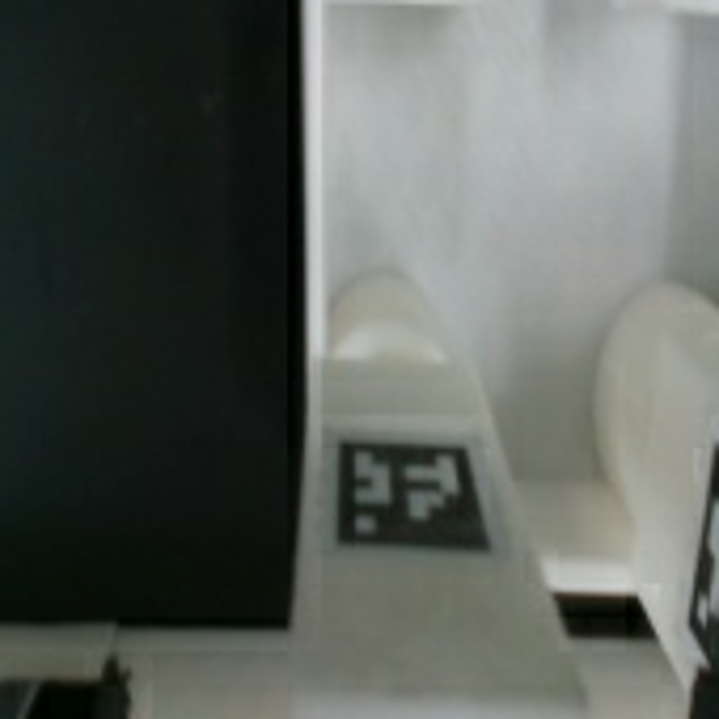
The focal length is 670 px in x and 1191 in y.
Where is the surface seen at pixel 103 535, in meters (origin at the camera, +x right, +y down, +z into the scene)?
(-0.064, 0.025, 0.168)

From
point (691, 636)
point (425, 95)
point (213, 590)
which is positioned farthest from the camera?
point (213, 590)

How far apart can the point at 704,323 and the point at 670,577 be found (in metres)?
0.035

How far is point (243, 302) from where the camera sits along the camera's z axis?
0.160 metres

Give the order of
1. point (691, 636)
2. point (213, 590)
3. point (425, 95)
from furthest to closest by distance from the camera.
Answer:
1. point (213, 590)
2. point (425, 95)
3. point (691, 636)

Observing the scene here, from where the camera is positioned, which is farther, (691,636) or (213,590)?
(213,590)

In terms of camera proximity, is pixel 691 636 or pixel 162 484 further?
pixel 162 484

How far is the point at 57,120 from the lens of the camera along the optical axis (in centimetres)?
15.2

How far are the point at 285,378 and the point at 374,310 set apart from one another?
28 millimetres

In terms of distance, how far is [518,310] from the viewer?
0.159m

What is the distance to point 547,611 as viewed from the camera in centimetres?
8.0

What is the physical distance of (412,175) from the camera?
154 mm

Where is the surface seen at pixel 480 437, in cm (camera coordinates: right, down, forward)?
(1.9, 0.7, 10.7)

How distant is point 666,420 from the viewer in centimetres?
13.1

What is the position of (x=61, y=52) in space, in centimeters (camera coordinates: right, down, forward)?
(-6.6, -3.8, 15.0)

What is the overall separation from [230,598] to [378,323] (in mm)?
61

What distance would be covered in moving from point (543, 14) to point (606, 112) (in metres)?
0.020

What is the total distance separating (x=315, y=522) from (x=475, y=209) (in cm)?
8.0

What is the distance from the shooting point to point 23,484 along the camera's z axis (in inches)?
6.51

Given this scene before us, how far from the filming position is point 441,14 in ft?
0.486

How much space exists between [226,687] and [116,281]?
0.060 metres

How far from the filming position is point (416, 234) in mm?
156

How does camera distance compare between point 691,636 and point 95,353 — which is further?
point 95,353
